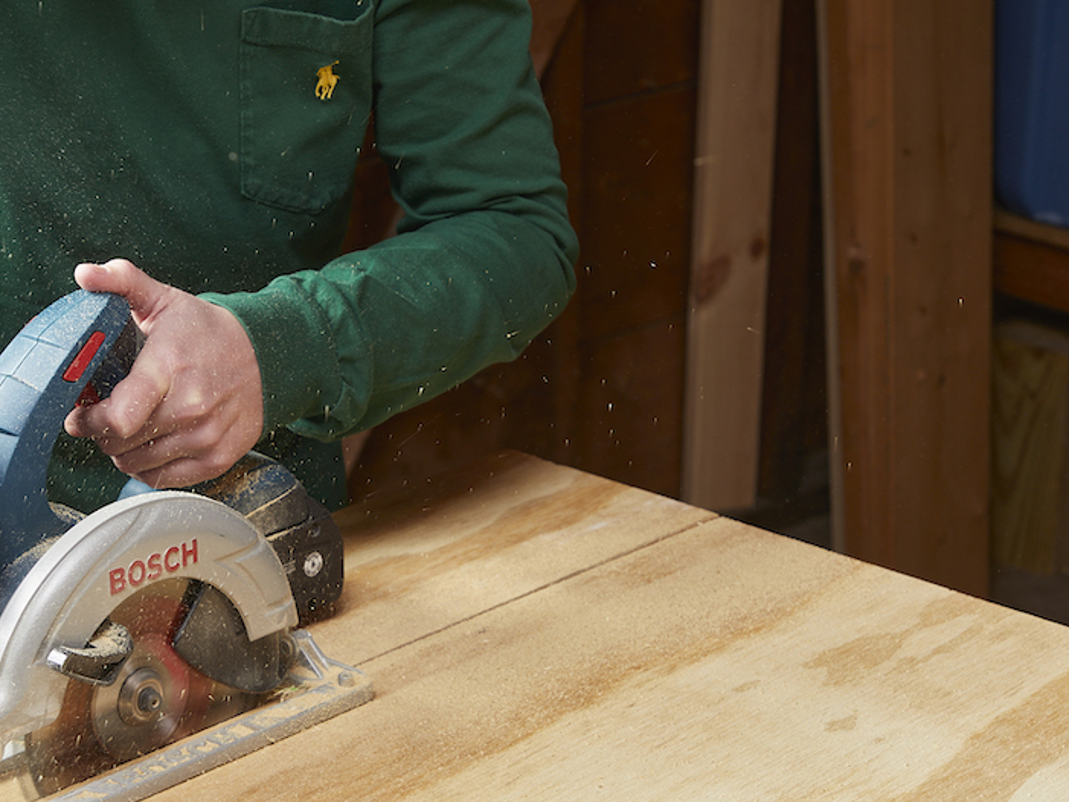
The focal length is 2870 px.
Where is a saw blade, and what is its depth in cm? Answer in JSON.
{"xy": [134, 697], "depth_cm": 131.1}
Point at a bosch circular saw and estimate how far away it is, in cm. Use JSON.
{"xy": [84, 627], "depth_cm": 126.9}
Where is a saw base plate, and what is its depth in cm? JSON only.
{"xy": [77, 801], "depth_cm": 127.5}
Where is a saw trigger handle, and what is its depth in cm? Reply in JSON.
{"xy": [38, 420], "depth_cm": 129.2}
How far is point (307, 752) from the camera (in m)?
1.340
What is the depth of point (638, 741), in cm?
134.2
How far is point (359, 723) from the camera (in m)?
1.369
